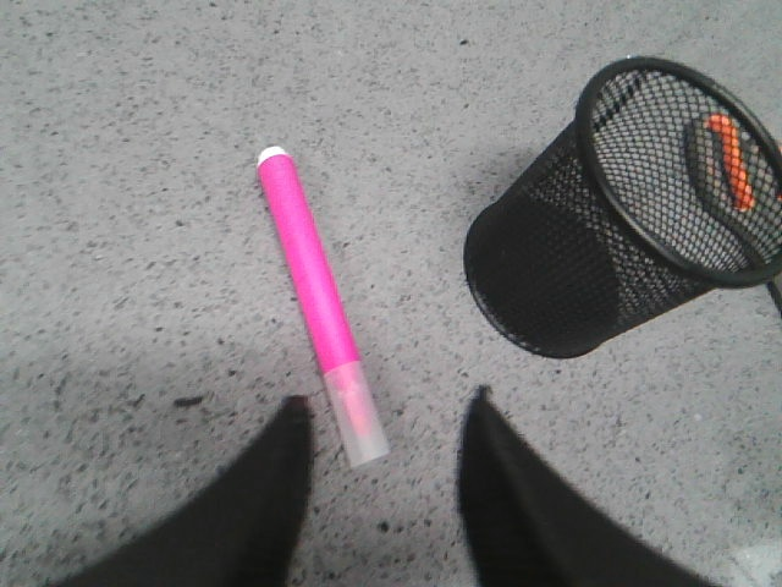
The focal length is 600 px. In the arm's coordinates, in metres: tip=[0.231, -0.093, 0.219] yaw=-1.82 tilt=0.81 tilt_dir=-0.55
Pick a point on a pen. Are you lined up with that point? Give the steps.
Pen: at (313, 299)
Going straight down, the gripper lands at: (283, 479)
Error right in the image ≈ 0.003 m
Error up in the image ≈ 0.066 m
Image right, in the arm's axes = (cos(yaw), sin(yaw)) = (cos(-1.82), sin(-1.82)) = (-0.247, -0.969)
Image up, in the arm's axes = (-sin(yaw), cos(yaw)) = (0.969, -0.247)
Move = error right × image right + error up × image up = 0.003 × (-0.247, -0.969) + 0.066 × (0.969, -0.247) = (0.063, -0.019) m
Target = tip + move = (0.231, -0.093) + (0.063, -0.019) = (0.294, -0.112) m
Length of the move = √(0.063² + (-0.019)²) = 0.066 m
Lined up (within 0.02 m)? 0.066 ≥ 0.02, so no
